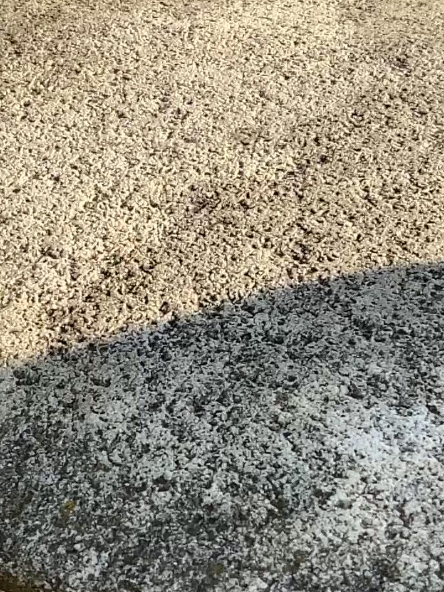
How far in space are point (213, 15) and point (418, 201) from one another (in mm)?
498

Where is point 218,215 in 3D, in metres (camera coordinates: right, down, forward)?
(0.00, -0.06, 0.74)

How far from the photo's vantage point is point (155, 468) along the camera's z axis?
1.69 feet

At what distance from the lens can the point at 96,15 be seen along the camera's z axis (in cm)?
118

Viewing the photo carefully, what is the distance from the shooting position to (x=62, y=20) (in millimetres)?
1165

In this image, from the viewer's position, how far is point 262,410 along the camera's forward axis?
0.55 metres

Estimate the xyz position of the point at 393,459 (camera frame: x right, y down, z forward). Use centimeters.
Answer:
(8, 8, 51)

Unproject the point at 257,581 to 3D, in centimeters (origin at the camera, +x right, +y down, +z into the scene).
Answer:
(2, 12, 45)

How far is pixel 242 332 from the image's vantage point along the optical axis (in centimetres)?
61

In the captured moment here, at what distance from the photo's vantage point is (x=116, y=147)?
2.79ft

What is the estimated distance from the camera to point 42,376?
0.58 metres

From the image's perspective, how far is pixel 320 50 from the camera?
104 centimetres

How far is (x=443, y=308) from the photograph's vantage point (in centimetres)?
63
